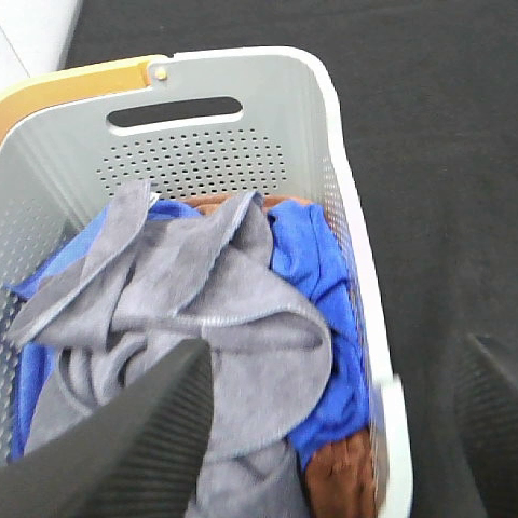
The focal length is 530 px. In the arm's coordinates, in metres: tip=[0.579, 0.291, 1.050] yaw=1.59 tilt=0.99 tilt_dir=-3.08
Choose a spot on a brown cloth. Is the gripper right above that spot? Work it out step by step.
Brown cloth: at (340, 485)
Where the gripper would land: below the picture
Offset right in the picture ≈ -0.003 m
Offset up in the picture ≈ 0.027 m
Picture right, in the arm's axes = (cos(yaw), sin(yaw)) = (cos(1.59), sin(1.59)) = (-0.019, 1.000)
Picture up, in the arm's axes = (-sin(yaw), cos(yaw)) = (-1.000, -0.019)
Move = offset right · picture right + offset up · picture up = -0.003 · (-0.019, 1.000) + 0.027 · (-1.000, -0.019) = (-0.027, -0.004) m
New position = tip + move = (0.579, 0.291) + (-0.027, -0.004) = (0.552, 0.287) m
Length of the move = √((-0.027)² + (-0.004)²) = 0.027 m
Lined up (within 0.02 m)? 0.027 ≥ 0.02, so no
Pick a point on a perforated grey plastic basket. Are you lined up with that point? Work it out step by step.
Perforated grey plastic basket: at (57, 166)
Where the gripper would land: below the picture
Offset right in the picture ≈ -0.244 m
Offset up in the picture ≈ 0.275 m
Picture right, in the arm's axes = (cos(yaw), sin(yaw)) = (cos(1.59), sin(1.59)) = (-0.019, 1.000)
Picture up, in the arm's axes = (-sin(yaw), cos(yaw)) = (-1.000, -0.019)
Move = offset right · picture right + offset up · picture up = -0.244 · (-0.019, 1.000) + 0.275 · (-1.000, -0.019) = (-0.270, -0.249) m
New position = tip + move = (0.579, 0.291) + (-0.270, -0.249) = (0.309, 0.042) m
Length of the move = √((-0.270)² + (-0.249)²) = 0.367 m
Lined up (within 0.02 m)? 0.367 ≥ 0.02, so no
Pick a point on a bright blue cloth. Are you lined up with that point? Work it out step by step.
Bright blue cloth: at (307, 256)
Where the gripper would land: below the picture
Offset right in the picture ≈ -0.027 m
Offset up in the picture ≈ 0.187 m
Picture right, in the arm's axes = (cos(yaw), sin(yaw)) = (cos(1.59), sin(1.59)) = (-0.019, 1.000)
Picture up, in the arm's axes = (-sin(yaw), cos(yaw)) = (-1.000, -0.019)
Move = offset right · picture right + offset up · picture up = -0.027 · (-0.019, 1.000) + 0.187 · (-1.000, -0.019) = (-0.186, -0.031) m
New position = tip + move = (0.579, 0.291) + (-0.186, -0.031) = (0.393, 0.260) m
Length of the move = √((-0.186)² + (-0.031)²) = 0.189 m
Lined up (within 0.02 m)? 0.189 ≥ 0.02, so no
